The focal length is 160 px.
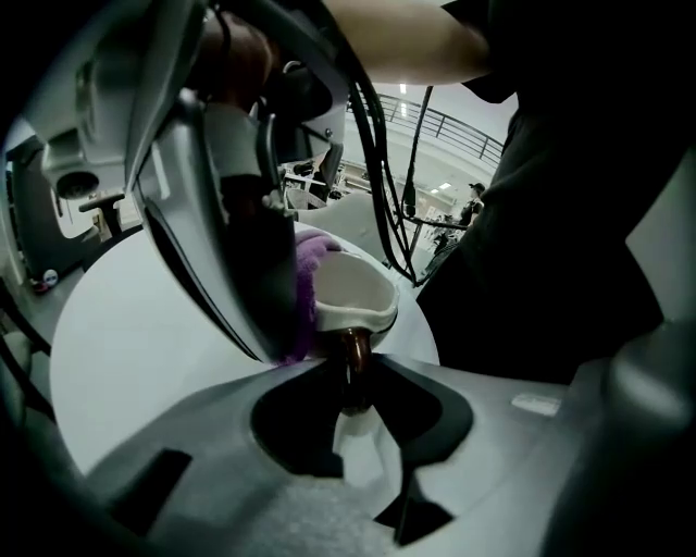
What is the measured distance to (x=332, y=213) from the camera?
758 mm

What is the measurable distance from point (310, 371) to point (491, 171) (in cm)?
579.9

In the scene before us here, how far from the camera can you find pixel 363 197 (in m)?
0.740

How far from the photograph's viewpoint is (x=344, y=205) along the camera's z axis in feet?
2.466

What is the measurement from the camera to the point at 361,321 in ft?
0.346

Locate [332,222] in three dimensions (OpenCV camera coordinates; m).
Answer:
(-0.102, -0.255, 0.763)

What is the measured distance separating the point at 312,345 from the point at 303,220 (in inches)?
29.57

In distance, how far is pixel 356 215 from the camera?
0.754m

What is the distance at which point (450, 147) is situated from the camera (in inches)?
130.97

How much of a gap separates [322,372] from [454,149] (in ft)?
17.801

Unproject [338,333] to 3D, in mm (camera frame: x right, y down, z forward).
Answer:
(-10, 38, 103)

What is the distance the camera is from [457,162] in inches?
140.14

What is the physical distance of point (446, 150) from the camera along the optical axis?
3.435 meters

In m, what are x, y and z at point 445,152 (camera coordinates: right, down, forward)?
(2.480, -3.323, 3.489)

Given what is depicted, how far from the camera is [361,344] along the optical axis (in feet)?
0.331
